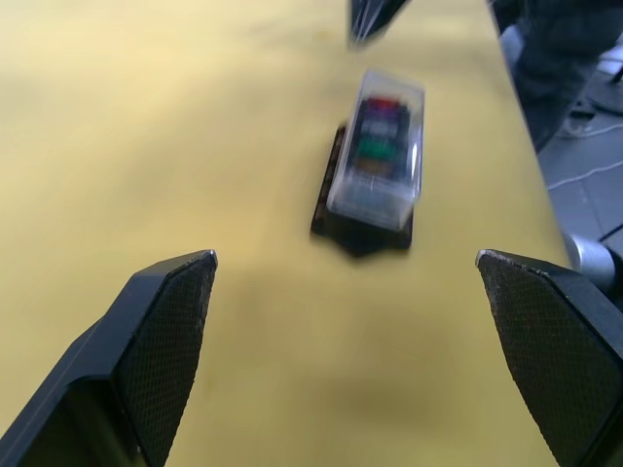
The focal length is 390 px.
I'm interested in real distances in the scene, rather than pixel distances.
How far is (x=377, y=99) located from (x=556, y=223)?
0.130 m

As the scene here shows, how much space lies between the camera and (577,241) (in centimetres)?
43.0

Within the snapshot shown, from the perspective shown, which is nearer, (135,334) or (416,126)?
(135,334)

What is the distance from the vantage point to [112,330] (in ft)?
0.204

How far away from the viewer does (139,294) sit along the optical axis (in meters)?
0.070

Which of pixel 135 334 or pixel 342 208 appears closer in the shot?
pixel 135 334

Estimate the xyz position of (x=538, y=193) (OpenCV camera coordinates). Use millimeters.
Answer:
(148, -27, 245)

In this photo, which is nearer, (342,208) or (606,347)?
(606,347)

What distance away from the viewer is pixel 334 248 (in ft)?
0.678

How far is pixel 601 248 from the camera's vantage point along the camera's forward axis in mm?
418

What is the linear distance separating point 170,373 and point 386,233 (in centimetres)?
13.6

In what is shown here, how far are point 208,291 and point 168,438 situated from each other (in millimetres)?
38

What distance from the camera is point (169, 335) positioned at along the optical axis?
0.072 meters

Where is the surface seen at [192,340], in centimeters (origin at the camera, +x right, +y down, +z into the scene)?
(-2.6, 2.4, 8.5)

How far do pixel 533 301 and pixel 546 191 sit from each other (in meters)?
0.206

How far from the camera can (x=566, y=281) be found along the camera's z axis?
2.88 inches

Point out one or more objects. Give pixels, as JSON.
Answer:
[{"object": "clear cover", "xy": [380, 145]}]

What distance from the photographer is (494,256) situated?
0.098 meters
